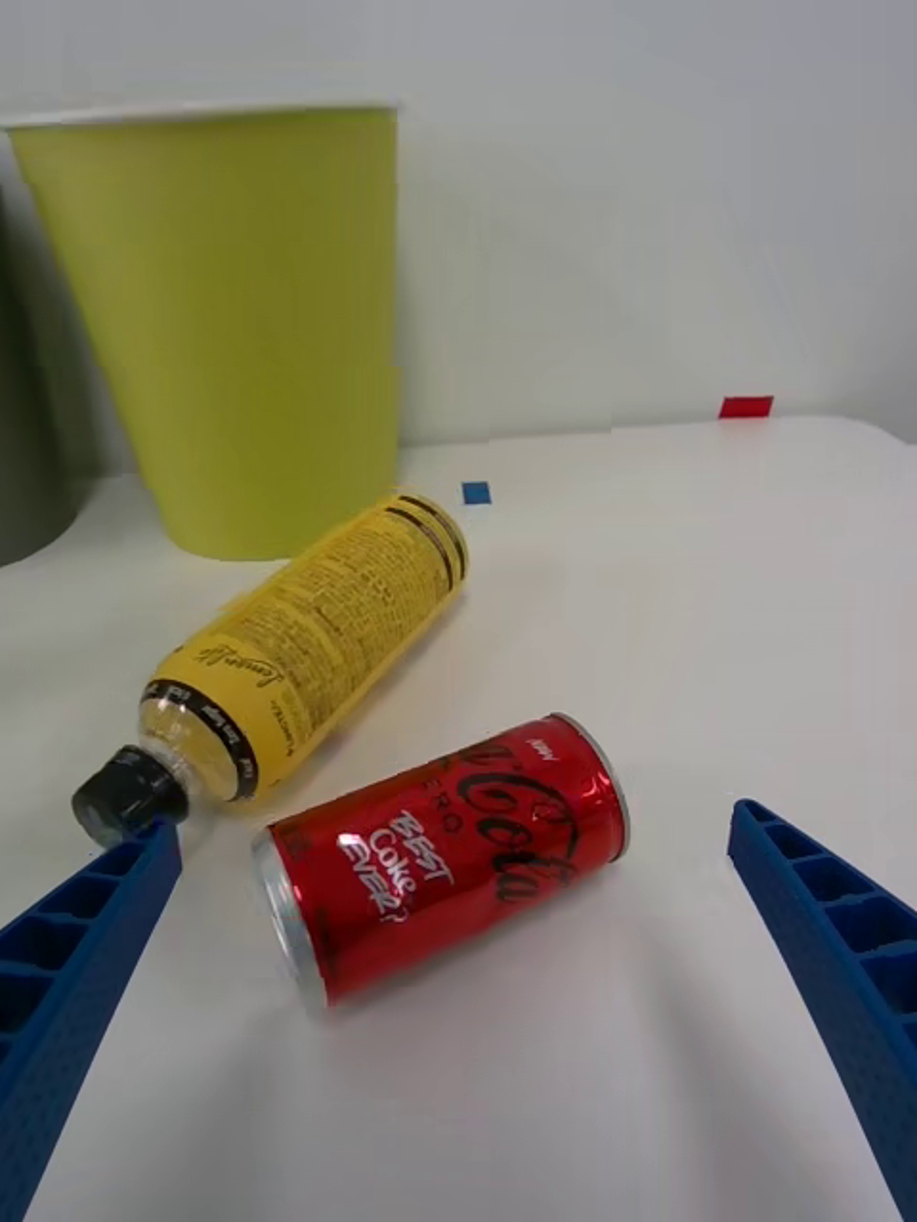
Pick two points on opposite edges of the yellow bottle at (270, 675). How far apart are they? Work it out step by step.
True size ≈ 5.9 cm
Edge pixels: (215, 620), (327, 732)
Size in pixels = √((327 − 215)² + (732 − 620)²) = 158 px
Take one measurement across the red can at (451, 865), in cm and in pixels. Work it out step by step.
True size ≈ 5.1 cm
Edge pixels: (405, 771), (483, 931)
Size in pixels = √((483 − 405)² + (931 − 771)²) = 178 px
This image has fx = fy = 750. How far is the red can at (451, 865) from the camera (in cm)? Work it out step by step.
Depth = focal length × true size ÷ size in pixels = 750 × 5.1 ÷ 178 = 21.5 cm
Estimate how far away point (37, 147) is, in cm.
33.4
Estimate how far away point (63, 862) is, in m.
0.269
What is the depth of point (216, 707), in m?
0.251
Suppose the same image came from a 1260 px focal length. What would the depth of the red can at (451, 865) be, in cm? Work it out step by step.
Depth = focal length × true size ÷ size in pixels = 1260 × 5.1 ÷ 178 = 36.1 cm
